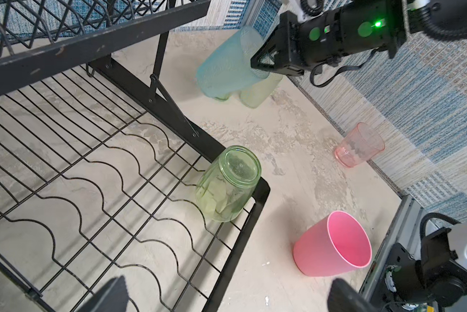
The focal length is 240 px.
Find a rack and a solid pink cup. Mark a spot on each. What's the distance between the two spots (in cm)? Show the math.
Rack: pixel (57, 157), depth ≈ 33.9 cm
Solid pink cup: pixel (332, 249), depth ≈ 33.9 cm
Gap across the image ≈ 40.5 cm
Depth gap = 33.9 - 33.9 = 0.0 cm
Distance = √(gap across the image² + depth gap²) = √(40.5² + 0.0²) = 40.5 cm
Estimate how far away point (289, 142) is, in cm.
59.9
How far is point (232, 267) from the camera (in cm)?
31.1
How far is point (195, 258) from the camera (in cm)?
34.1
